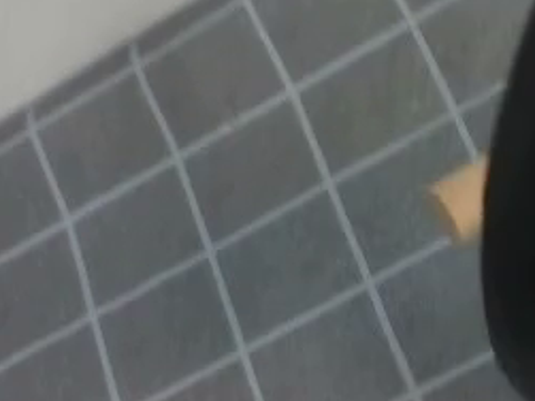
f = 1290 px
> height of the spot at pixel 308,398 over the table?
It's 0.0 cm up.
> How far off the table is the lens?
The camera is at 36.5 cm.
